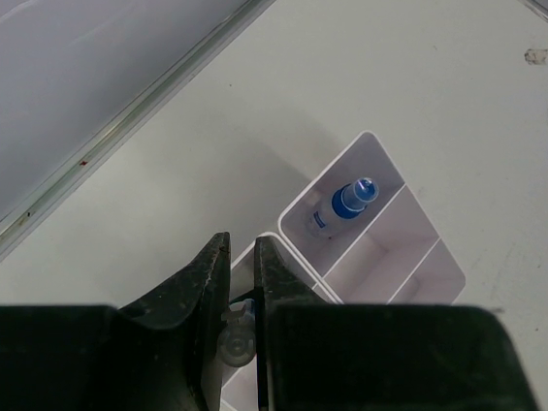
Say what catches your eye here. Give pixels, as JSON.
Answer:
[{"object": "blue-capped clear bottle", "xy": [347, 203]}]

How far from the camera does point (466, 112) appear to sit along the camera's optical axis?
0.43 meters

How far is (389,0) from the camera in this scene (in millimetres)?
447

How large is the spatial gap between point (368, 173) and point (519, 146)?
9.62 inches

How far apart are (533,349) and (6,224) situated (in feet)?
1.78

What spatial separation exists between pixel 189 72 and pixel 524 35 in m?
0.40

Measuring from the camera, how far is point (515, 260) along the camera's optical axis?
398 mm

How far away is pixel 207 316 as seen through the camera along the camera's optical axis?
0.08 meters

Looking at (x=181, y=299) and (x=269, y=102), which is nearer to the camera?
(x=181, y=299)

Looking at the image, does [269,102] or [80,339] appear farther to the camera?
[269,102]

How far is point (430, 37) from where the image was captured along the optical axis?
1.451ft

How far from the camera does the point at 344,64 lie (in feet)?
1.38

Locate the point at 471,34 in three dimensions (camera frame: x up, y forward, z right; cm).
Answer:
(20.1, 45.0, 23.2)

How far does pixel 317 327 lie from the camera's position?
0.109ft

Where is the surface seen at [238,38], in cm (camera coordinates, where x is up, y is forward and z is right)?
(18.4, 41.3, -3.9)

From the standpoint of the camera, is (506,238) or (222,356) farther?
(506,238)

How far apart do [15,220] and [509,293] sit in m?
0.51

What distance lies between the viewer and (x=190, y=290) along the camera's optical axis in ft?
0.29
